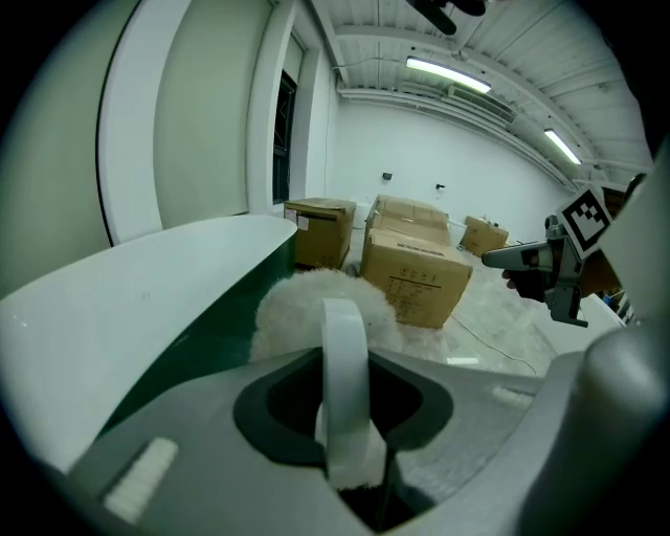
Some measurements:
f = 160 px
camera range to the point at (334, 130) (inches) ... 84.6
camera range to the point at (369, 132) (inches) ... 90.4
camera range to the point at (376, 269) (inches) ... 29.2
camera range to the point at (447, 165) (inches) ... 90.3
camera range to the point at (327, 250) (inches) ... 44.3
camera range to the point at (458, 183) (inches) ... 94.0
